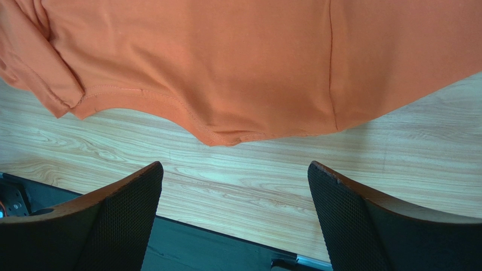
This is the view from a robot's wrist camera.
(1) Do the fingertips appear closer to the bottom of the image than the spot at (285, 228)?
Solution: No.
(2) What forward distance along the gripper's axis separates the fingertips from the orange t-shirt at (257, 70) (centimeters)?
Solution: 8cm.
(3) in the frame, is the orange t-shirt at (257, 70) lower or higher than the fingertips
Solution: Higher.
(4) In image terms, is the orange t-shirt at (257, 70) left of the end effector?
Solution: No.
